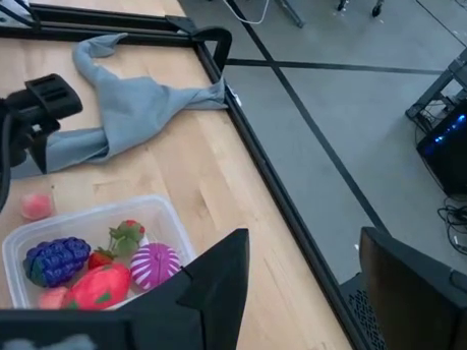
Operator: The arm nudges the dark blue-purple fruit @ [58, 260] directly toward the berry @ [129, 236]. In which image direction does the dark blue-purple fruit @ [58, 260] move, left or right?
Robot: right
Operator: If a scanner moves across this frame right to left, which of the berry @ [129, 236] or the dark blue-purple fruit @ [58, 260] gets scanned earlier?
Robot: the berry
